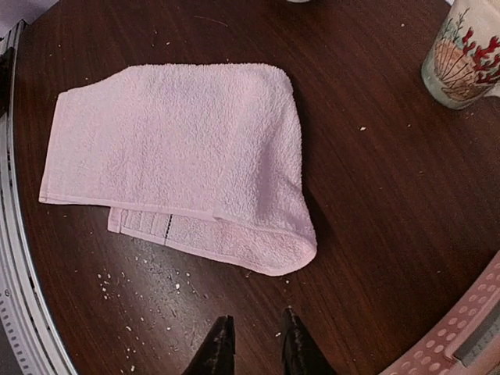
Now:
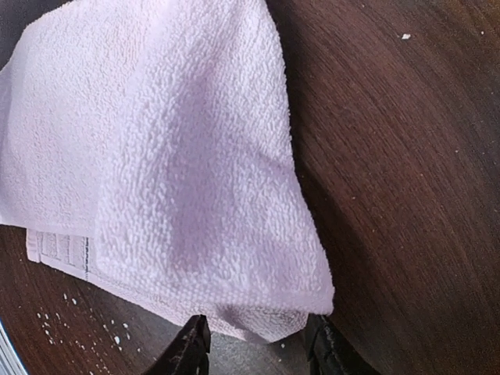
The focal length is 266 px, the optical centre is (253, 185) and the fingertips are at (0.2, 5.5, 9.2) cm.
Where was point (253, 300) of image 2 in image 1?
[287, 231]
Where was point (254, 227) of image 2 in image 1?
[284, 209]
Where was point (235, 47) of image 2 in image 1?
[281, 130]
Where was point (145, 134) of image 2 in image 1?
[248, 163]
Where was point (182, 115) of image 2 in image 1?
[262, 158]
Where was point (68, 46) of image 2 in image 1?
[179, 99]
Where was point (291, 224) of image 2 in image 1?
[299, 211]
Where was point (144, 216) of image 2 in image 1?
[247, 195]
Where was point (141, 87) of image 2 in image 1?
[244, 142]
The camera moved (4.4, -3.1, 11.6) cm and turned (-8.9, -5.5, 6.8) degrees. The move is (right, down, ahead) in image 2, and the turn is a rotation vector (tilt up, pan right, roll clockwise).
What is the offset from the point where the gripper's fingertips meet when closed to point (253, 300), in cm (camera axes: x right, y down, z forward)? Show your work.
Match in image 1: (287, 231)
Lens distortion: small
Without the rotation = (287, 231) rotated by (8.9, 5.5, -6.8) degrees = (316, 184)
Parallax in y = 184 - 300 = -116 px
Pixels from centre = 184 - 185 = -1 px
Depth = (focal length * move down - pixels from centre * move ahead) / parallax = (266 * (-3.1) - (-1) * 11.6) / (-116) = (-824.6 - (-11.6)) / (-116) = -813 / (-116) = 7.0 cm
Right of the camera ≈ 0.0 cm
Down from the camera ≈ 3.2 cm
Offset = (right, down, depth) - fingertips = (0.0, 3.2, 7.0) - (0.2, 5.5, 9.2) = (-0.2, -2.3, -2.2) cm
Between the fingers? no
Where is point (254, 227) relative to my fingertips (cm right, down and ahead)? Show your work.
Match in image 1: (284, 209)
Lens distortion: small
Without the rotation = (284, 209) rotated by (8.9, 5.5, -6.8) degrees = (310, 162)
Parallax in y = 162 - 227 = -65 px
Pixels from centre = 162 - 185 = -23 px
Depth = (focal length * move down - pixels from centre * move ahead) / parallax = (266 * (-3.1) - (-23) * 11.6) / (-65) = (-824.6 - (-266.8)) / (-65) = -557.8 / (-65) = 8.6 cm
Right of the camera = (x - centre x) * depth / focal length = (254 - 253) * 8.6 / 266 = 0.0 cm
Down from the camera = (y - centre y) * depth / focal length = (227 - 185) * 8.6 / 266 = 1.4 cm
Offset = (right, down, depth) - fingertips = (0.0, 1.4, 8.6) - (0.2, 5.5, 9.2) = (-0.2, -4.1, -0.6) cm
Between the fingers? no
